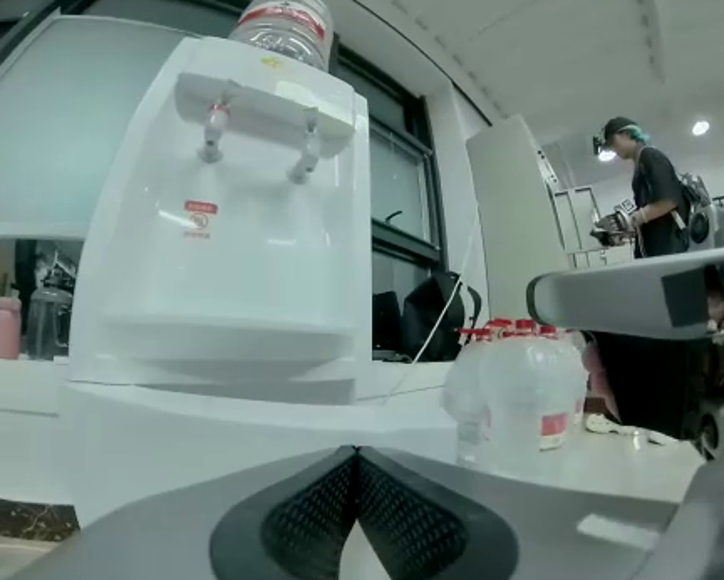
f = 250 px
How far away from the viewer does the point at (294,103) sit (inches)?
Roughly 11.2 inches

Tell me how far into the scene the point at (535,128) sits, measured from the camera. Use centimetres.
Roughly 220.6 centimetres

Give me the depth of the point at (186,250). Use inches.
Roughly 8.6 inches

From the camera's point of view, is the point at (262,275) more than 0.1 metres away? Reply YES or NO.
YES

